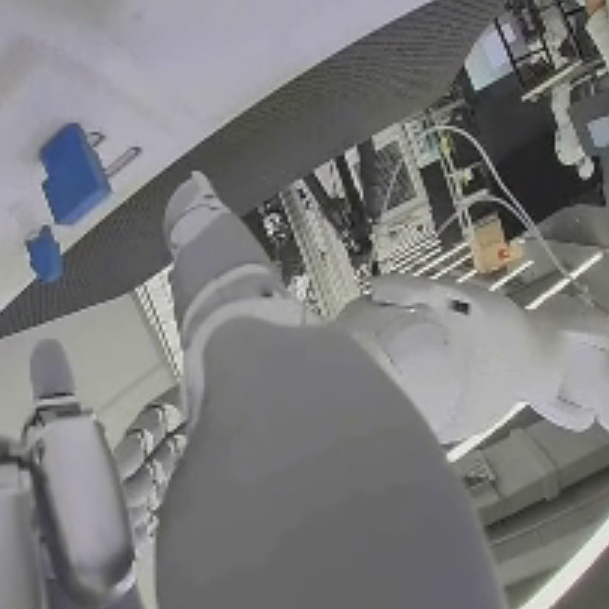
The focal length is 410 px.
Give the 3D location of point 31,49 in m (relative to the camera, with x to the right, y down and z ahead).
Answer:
(-0.072, -0.065, 0.094)

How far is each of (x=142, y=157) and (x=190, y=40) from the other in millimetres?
84

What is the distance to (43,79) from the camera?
4.21 inches

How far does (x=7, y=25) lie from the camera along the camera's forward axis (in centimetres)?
8.1

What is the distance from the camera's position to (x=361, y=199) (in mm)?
817

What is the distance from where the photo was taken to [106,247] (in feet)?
1.191

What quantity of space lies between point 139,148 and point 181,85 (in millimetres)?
42

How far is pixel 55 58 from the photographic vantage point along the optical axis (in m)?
0.104

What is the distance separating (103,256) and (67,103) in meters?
0.284

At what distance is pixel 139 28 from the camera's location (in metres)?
0.118

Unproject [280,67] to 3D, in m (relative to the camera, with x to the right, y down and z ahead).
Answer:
(-0.007, -0.105, 0.220)

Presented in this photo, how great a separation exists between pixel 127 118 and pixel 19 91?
0.063m

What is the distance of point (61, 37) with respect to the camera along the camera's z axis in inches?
3.91

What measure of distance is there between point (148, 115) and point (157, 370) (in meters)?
1.357

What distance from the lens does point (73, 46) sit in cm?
10.6

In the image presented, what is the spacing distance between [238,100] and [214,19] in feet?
0.293

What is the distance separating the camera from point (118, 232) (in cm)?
34.1

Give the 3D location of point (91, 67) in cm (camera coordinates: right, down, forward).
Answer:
(-6.6, -6.8, 11.9)
